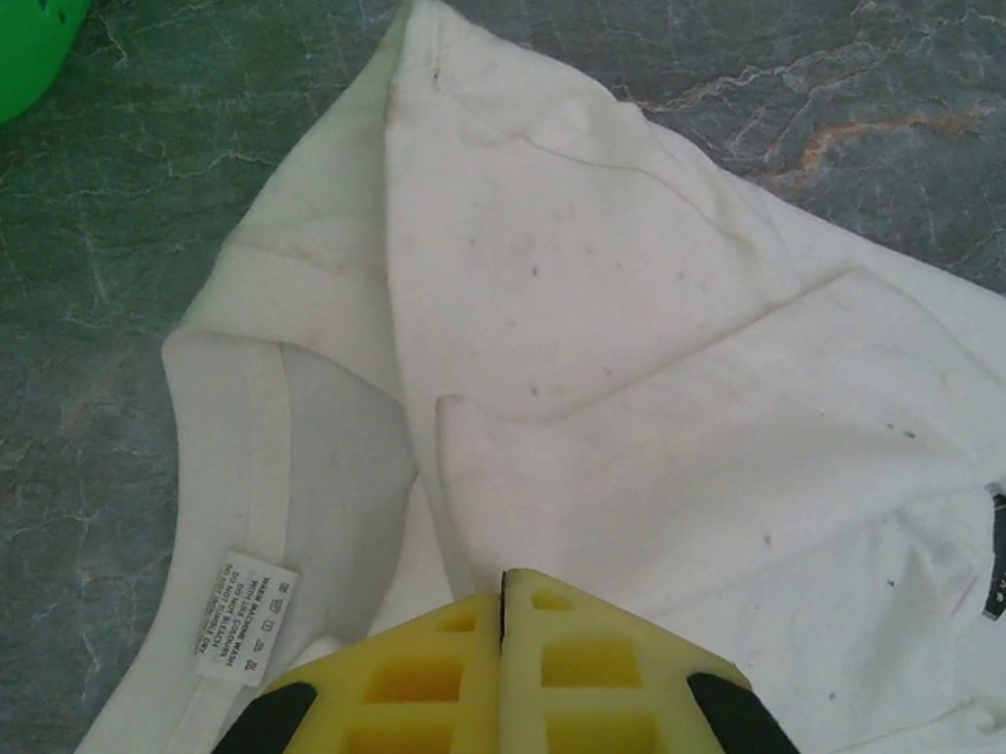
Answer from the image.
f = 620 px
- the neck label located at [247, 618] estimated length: 0.030 metres
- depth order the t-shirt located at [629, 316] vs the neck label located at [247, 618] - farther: The t-shirt
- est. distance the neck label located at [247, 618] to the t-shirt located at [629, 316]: 0.134 metres
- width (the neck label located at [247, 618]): 0.019 metres
